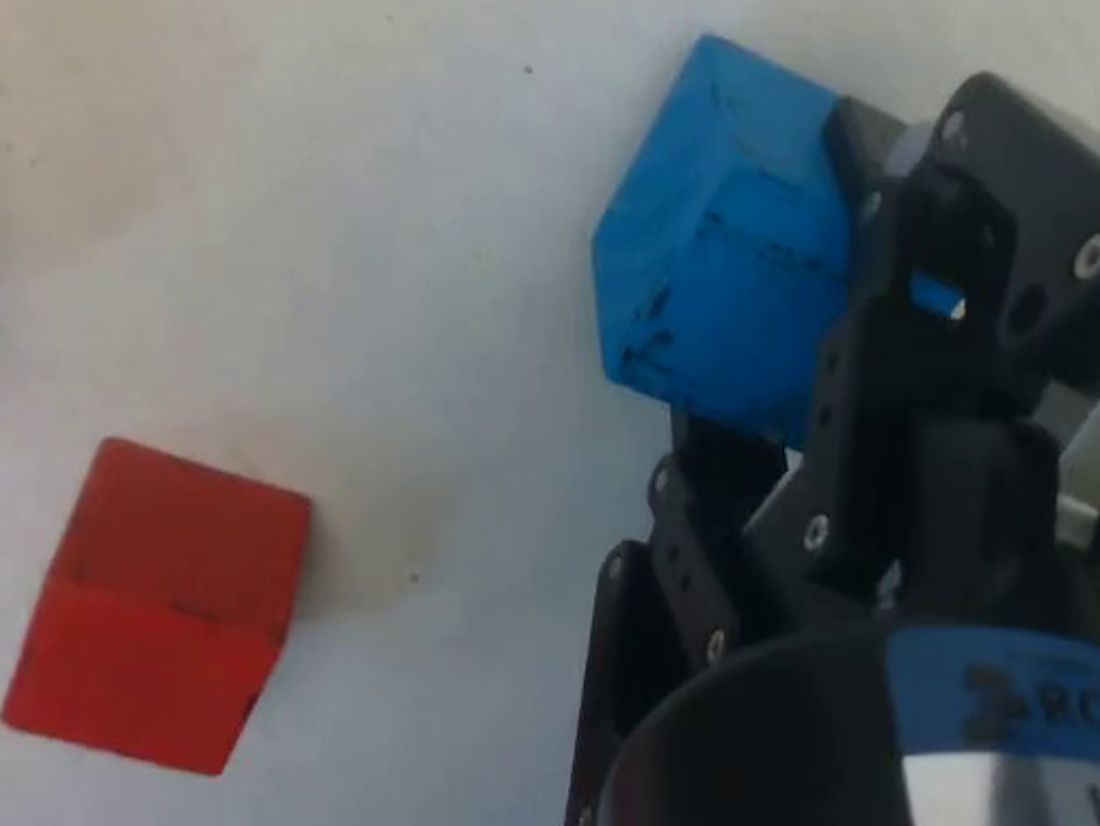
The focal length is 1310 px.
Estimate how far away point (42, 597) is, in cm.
26.7
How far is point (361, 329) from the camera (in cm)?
29.1
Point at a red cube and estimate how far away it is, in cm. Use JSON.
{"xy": [171, 582], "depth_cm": 27.7}
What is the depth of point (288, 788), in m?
0.38
